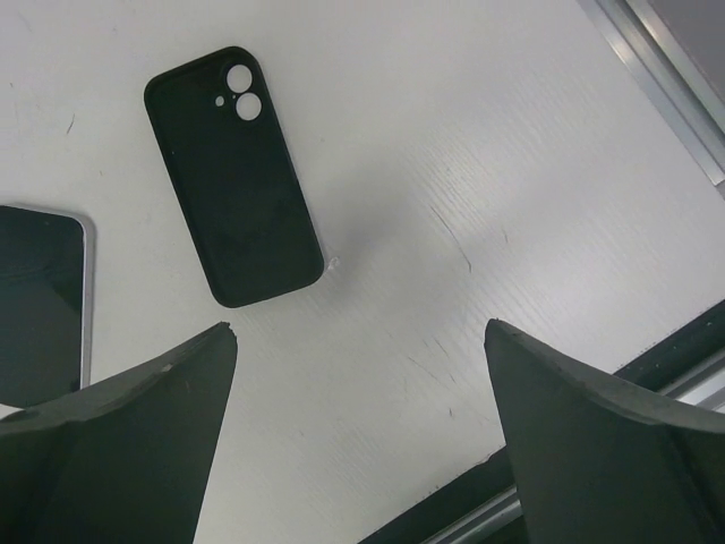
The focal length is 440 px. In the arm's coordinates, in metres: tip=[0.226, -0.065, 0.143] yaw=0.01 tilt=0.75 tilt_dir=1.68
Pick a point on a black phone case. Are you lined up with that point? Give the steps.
Black phone case: at (230, 169)
Going straight down, the gripper lands at: (382, 276)
Gap right in the picture: about -0.094 m
Gap up in the picture: about 0.068 m
Picture right, in the arm's axes = (cos(yaw), sin(yaw)) = (cos(0.01), sin(0.01)) = (1.000, 0.010)
Picture up, in the arm's axes = (-sin(yaw), cos(yaw)) = (-0.010, 1.000)
Move = gap right * picture right + gap up * picture up = -0.094 * (1.000, 0.010) + 0.068 * (-0.010, 1.000) = (-0.095, 0.067) m
New position = tip + move = (0.226, -0.065) + (-0.095, 0.067) = (0.131, 0.002) m
Length of the move = sqrt((-0.095)^2 + 0.067^2) = 0.116 m
Lined up (within 0.02 m)? 0.116 >= 0.02, so no
